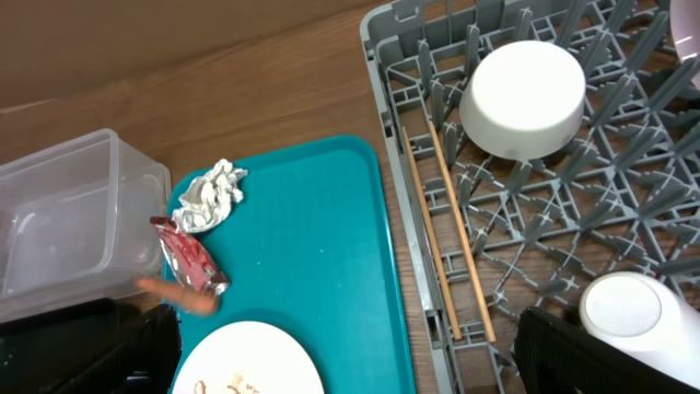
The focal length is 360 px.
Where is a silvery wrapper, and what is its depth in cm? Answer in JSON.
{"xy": [208, 200], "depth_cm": 46.1}
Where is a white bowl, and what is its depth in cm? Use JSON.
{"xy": [521, 105], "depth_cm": 32.5}
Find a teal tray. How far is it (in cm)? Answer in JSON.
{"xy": [300, 244], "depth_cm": 43.9}
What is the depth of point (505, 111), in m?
0.328
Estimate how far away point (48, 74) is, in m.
0.642
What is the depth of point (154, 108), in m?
0.597
